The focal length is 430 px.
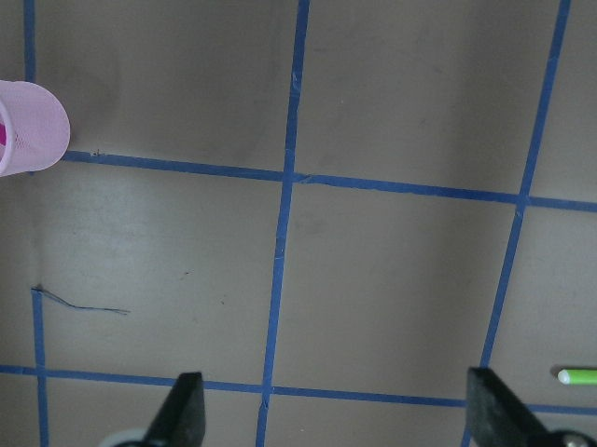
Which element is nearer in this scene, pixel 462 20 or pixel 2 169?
pixel 2 169

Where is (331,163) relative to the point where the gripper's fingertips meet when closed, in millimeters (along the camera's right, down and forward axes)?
(19, -117, 266)

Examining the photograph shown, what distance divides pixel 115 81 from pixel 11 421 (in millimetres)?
400

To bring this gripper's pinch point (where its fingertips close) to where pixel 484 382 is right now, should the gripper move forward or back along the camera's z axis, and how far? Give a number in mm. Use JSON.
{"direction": "back", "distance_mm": 28}

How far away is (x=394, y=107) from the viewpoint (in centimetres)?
41.5

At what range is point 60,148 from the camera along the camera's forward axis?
15.77 inches

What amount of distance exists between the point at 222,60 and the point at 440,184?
9.54 inches

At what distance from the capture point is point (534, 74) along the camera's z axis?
410mm

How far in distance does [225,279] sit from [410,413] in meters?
0.265

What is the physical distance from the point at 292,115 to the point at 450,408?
0.374 meters

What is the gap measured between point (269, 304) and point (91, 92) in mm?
270

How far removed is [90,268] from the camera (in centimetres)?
44.7

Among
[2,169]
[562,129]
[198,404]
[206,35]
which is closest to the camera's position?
[198,404]

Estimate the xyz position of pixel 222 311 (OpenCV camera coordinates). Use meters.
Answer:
(-0.083, 0.094, 0.462)

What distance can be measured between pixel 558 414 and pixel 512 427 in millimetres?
493

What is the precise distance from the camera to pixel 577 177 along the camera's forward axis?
43.5 centimetres

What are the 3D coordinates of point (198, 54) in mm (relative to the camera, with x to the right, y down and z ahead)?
(-94, -156, 399)

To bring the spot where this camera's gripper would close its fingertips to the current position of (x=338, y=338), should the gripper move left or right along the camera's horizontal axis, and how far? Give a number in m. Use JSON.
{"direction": "right", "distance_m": 0.029}

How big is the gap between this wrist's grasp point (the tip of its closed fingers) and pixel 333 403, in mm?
365

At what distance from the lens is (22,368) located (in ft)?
1.550

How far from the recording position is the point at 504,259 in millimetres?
455

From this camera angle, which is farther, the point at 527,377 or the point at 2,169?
the point at 527,377

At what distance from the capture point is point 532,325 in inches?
18.69

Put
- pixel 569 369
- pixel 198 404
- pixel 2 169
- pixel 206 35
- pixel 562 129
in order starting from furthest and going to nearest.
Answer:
pixel 569 369, pixel 562 129, pixel 206 35, pixel 2 169, pixel 198 404

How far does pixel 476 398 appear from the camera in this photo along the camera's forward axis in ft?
0.449

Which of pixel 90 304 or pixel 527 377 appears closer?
pixel 90 304

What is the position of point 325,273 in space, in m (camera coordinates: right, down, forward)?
(0.026, 0.052, 0.454)
